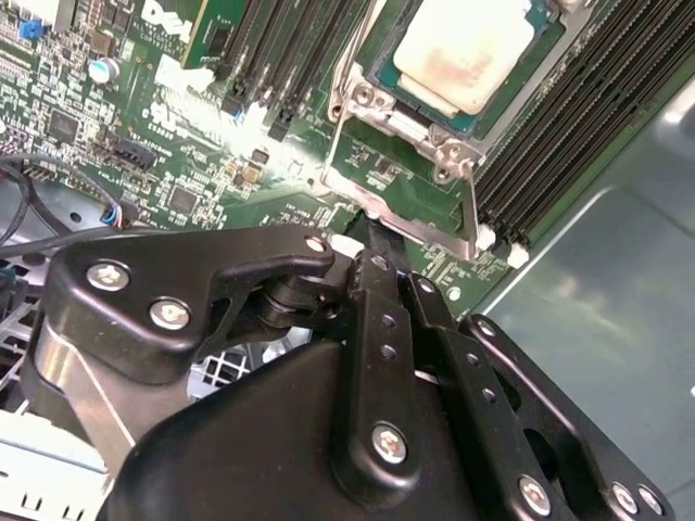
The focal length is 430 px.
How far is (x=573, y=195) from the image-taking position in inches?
7.98

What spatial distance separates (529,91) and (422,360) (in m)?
0.134

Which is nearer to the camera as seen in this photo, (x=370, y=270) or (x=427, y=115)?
(x=370, y=270)

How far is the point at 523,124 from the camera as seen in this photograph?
0.606ft

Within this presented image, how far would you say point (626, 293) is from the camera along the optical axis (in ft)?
0.584

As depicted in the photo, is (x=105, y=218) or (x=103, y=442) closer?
(x=103, y=442)

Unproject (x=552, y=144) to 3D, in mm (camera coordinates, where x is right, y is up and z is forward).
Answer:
(91, 50, 189)

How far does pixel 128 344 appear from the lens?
2.52 inches

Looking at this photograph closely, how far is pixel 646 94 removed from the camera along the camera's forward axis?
17.8cm

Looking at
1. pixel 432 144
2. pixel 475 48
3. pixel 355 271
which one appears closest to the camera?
pixel 355 271

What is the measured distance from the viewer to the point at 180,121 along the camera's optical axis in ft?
0.613

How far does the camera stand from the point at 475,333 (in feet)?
0.377

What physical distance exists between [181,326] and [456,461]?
0.051 metres

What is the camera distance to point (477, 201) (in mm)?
202

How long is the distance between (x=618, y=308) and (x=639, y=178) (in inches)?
2.28

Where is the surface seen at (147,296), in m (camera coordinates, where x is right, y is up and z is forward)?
(-0.032, -0.006, 0.070)

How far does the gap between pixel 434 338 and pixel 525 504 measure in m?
0.043

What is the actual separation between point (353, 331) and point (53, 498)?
0.664ft

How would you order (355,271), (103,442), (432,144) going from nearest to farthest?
(103,442) < (355,271) < (432,144)

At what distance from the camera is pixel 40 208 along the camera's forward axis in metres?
0.205

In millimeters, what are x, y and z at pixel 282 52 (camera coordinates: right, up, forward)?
(-25, 82, 170)

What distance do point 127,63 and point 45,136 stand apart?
0.054 m

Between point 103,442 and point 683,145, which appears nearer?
point 103,442
